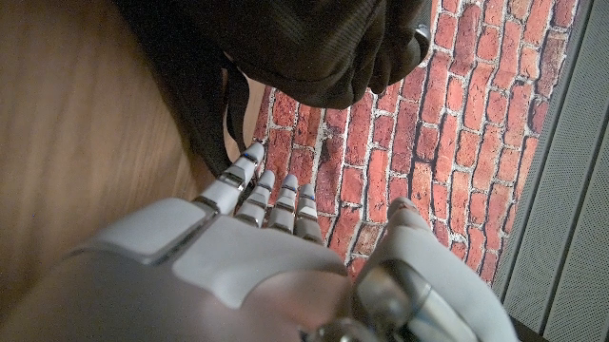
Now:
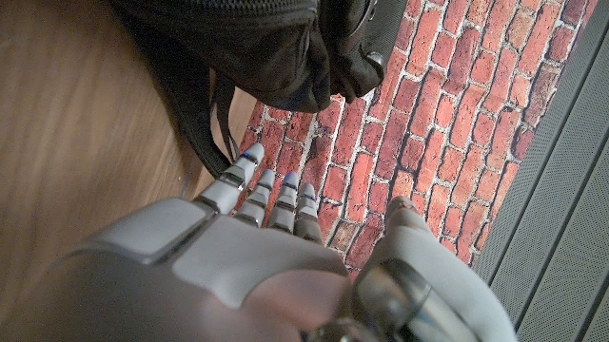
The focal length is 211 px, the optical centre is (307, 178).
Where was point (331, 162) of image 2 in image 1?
[345, 164]
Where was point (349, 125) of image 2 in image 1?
[359, 122]
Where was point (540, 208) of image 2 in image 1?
[554, 180]
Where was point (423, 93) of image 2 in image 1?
[431, 78]
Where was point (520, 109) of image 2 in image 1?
[531, 81]
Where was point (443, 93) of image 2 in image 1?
[451, 75]
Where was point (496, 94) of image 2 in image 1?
[505, 69]
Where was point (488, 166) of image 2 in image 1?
[507, 145]
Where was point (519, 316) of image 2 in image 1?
[549, 295]
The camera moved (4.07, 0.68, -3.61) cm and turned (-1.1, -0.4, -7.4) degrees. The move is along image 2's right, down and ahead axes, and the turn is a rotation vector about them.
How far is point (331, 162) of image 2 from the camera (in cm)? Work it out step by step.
Same point in image 1: (345, 164)
Lens distortion: small
Without the rotation = (345, 164) rotated by (1.1, 0.4, 7.4) degrees = (348, 165)
Parallax in x = 348 - 331 = 17 px
Pixels from centre = 348 - 307 = 41 px
Depth = (focal length * move right - pixels from centre * move ahead) / parallax = (211 * 4.07 - 41 * (-3.61)) / 17 = (858.77 - (-148.01)) / 17 = 1006.78 / 17 = 59.2 cm
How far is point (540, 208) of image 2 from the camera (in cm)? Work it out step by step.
Same point in image 1: (554, 180)
Lens distortion: small
Without the rotation = (554, 180) rotated by (1.1, 0.4, 7.4) degrees = (555, 208)
Parallax in x = 555 - 540 = 15 px
Pixels from centre = 555 - 307 = 248 px
Depth = (focal length * move right - pixels from centre * move ahead) / parallax = (211 * 4.07 - 248 * (-3.61)) / 15 = (858.77 - (-895.28)) / 15 = 1754.05 / 15 = 116.9 cm
